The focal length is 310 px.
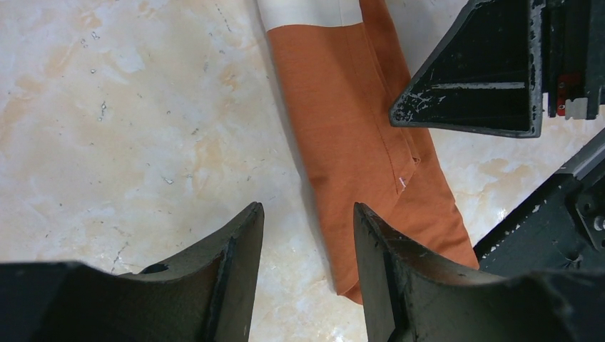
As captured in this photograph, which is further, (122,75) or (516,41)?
(122,75)

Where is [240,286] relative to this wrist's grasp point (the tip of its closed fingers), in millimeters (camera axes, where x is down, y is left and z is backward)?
(17, 22, 51)

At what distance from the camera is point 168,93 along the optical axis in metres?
0.18

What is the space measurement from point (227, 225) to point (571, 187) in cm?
30.6

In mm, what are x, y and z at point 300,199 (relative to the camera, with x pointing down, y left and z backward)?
(19, 5, -206)

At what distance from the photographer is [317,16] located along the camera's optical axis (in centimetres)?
18.3

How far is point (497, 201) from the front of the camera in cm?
25.2

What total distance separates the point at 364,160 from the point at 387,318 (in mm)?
128

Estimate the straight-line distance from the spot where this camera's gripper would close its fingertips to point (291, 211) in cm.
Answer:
5.7

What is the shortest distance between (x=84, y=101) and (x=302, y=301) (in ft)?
0.59

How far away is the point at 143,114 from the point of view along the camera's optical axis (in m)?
0.18

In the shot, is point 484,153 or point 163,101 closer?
point 163,101

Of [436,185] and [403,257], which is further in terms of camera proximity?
[436,185]

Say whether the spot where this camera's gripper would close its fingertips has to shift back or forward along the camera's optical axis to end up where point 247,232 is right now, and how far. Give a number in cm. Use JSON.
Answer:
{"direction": "back", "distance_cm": 4.2}

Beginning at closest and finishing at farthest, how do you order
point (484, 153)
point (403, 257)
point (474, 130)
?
1. point (403, 257)
2. point (474, 130)
3. point (484, 153)

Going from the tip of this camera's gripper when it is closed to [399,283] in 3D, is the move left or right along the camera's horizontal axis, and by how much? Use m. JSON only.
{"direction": "right", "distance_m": 0.022}

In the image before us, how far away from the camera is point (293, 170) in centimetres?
20.3

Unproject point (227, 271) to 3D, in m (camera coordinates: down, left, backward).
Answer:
(0.028, 0.022, -0.085)

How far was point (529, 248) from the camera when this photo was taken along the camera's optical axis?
26.1cm

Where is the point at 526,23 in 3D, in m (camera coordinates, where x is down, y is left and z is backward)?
(-0.061, -0.090, -0.125)

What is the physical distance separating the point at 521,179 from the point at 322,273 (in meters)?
0.19

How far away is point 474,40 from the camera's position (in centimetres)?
14.2

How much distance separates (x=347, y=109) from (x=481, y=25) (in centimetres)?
8.2

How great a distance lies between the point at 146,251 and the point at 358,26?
0.616 feet

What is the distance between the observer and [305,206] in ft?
0.68

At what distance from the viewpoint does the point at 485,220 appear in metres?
0.25

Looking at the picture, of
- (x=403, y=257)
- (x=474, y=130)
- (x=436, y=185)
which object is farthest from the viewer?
(x=436, y=185)
